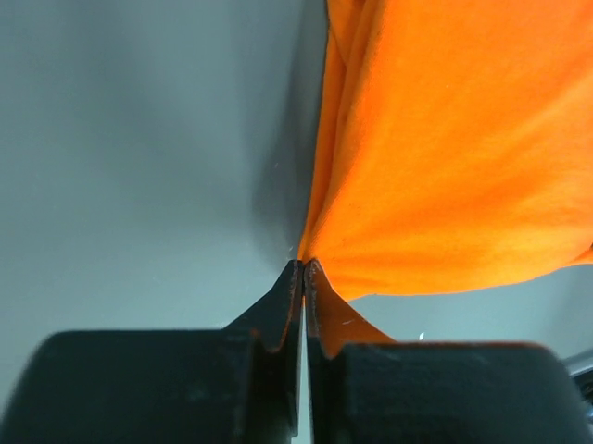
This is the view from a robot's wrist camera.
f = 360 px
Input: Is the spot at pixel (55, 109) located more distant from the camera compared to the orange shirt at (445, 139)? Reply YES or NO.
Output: NO.
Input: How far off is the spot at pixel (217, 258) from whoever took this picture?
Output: About 16.8 cm.
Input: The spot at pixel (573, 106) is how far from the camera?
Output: About 16.2 cm.
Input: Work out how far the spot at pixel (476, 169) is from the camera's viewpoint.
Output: Maybe 16.5 cm.
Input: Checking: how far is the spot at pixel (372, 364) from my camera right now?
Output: About 3.2 cm.
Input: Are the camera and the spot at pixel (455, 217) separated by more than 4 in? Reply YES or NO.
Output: YES.
